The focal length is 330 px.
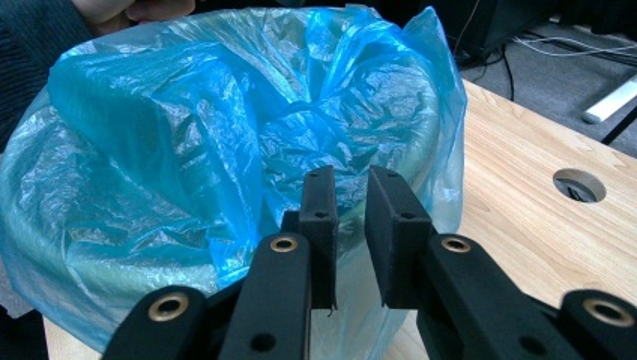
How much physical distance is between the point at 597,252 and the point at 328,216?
355mm

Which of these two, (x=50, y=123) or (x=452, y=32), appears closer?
(x=50, y=123)

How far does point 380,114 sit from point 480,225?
0.238m

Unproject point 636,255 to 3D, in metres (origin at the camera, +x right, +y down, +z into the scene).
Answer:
(0.295, 0.071, 0.301)

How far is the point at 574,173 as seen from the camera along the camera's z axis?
0.371 meters

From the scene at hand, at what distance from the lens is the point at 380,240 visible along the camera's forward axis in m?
0.083

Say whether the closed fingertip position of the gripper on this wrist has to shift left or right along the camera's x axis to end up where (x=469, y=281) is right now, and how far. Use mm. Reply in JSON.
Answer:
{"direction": "right", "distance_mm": 19}

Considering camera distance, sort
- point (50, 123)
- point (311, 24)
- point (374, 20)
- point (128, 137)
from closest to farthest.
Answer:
point (128, 137)
point (50, 123)
point (374, 20)
point (311, 24)

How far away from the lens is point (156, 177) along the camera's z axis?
0.381 feet

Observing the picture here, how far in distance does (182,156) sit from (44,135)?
0.076 meters

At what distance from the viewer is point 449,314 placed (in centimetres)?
5.7

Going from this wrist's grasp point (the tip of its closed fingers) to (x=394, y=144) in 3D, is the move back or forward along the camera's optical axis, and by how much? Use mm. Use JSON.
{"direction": "forward", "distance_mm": 24}

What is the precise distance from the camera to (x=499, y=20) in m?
1.454

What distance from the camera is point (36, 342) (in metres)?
0.306

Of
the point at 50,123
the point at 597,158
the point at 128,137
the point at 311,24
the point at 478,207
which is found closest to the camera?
the point at 128,137

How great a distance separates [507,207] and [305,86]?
0.264 metres

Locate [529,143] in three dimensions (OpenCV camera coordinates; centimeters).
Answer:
(26.6, -4.6, 40.7)

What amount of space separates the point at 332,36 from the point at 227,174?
0.153 metres

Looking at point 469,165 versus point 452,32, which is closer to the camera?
point 469,165

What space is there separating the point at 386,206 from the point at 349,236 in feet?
0.110

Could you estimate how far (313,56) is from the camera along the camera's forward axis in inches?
8.65

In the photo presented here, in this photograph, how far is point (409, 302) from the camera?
7.9 cm

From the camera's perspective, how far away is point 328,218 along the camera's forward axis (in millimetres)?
73

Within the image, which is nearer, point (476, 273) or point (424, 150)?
point (476, 273)

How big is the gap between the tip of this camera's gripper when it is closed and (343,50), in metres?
0.127

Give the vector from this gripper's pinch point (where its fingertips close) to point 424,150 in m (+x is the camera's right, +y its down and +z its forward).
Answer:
(0.035, -0.018, 0.021)

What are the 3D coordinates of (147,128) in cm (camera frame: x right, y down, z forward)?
(-5.7, -1.7, 10.9)
